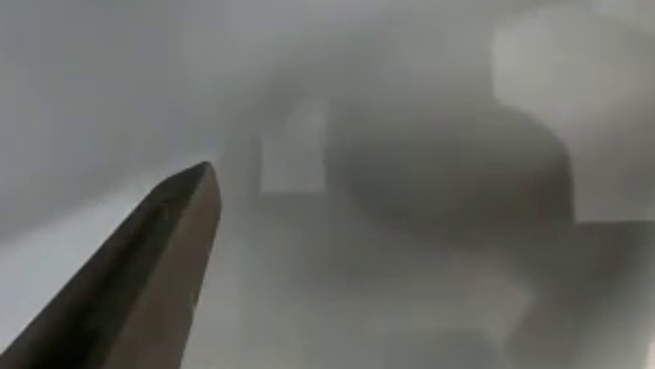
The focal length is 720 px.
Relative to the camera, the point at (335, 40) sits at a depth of 15cm.
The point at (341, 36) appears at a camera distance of 15cm.
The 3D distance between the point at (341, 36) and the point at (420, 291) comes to 6cm.
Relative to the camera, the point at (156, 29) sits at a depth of 16cm.
